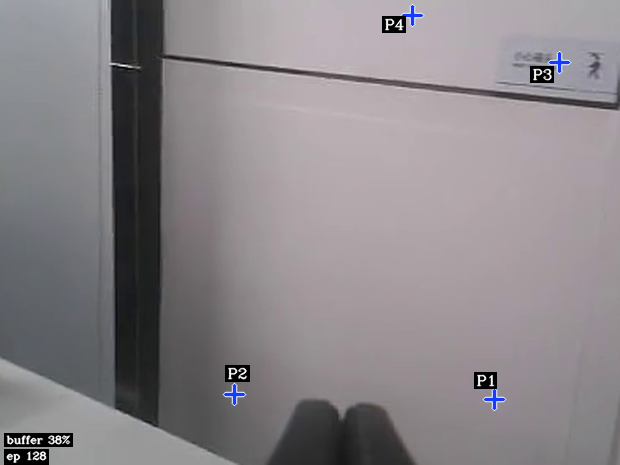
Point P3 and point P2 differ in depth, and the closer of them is point P3.
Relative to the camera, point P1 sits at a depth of 42.2 inches.
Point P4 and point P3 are 8.6 inches apart.
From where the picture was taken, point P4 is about 42.3 inches away.
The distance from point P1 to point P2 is 19.9 inches.
